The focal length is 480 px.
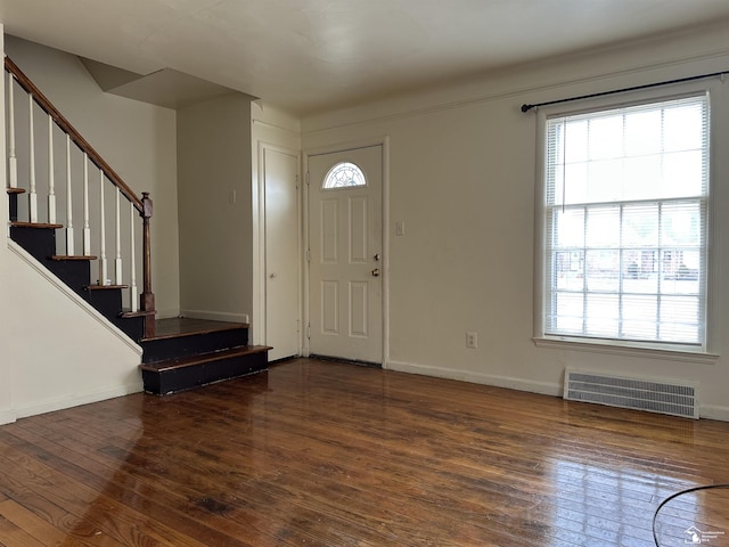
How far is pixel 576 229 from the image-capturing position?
3725 millimetres

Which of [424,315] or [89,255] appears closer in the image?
[89,255]

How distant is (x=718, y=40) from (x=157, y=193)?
507cm

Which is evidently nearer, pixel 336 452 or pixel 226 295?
pixel 336 452

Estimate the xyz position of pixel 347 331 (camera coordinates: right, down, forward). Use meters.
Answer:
(-0.17, 0.60, 5.03)

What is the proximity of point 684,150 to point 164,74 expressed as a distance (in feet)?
13.7

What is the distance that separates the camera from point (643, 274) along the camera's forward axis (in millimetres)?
3463

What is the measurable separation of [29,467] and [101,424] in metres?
0.67

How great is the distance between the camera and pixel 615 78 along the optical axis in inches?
139

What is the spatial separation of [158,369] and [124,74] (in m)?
2.75

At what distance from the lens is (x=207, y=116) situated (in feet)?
16.8

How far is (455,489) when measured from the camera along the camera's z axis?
7.36ft

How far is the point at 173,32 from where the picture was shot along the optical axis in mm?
3234

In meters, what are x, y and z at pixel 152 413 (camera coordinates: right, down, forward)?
(-1.48, 0.97, 3.38)

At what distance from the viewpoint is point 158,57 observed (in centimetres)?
368

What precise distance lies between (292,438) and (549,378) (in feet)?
6.99

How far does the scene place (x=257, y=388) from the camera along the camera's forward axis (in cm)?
403

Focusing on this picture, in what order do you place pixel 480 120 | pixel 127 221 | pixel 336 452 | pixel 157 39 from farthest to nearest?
pixel 127 221, pixel 480 120, pixel 157 39, pixel 336 452

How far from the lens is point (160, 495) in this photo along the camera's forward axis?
2195 mm

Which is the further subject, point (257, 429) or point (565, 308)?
point (565, 308)

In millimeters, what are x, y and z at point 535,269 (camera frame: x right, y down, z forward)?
(1373, -32, 3877)

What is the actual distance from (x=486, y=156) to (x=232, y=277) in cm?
273

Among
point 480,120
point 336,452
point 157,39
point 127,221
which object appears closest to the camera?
point 336,452
